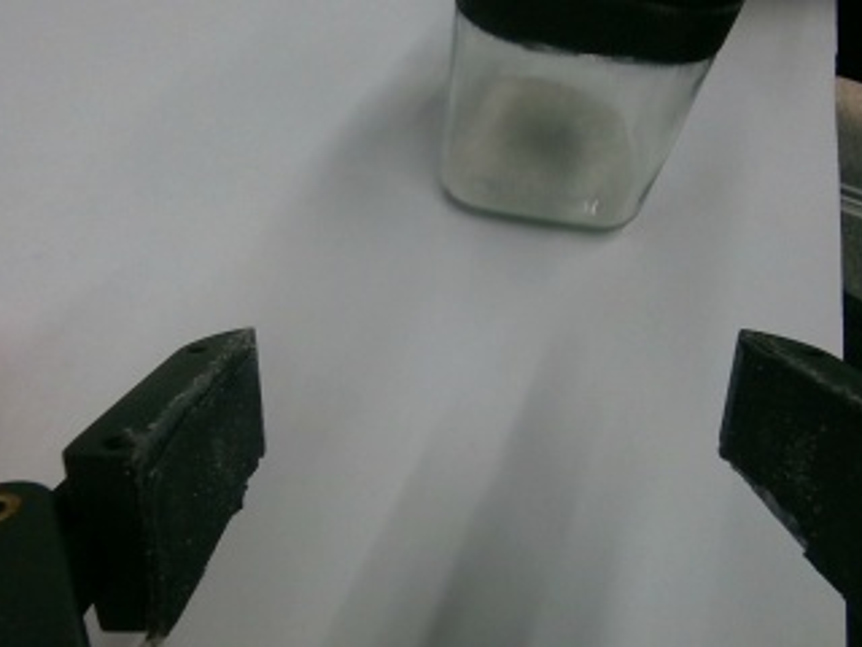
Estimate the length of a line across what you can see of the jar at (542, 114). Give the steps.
Real size ≈ 6.9 cm
Endpoints: (448, 114), (685, 114)
Size in pixels = 685 - 448 = 237 px
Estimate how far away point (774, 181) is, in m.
0.231
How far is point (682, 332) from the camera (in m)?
0.185
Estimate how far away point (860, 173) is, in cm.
127.4
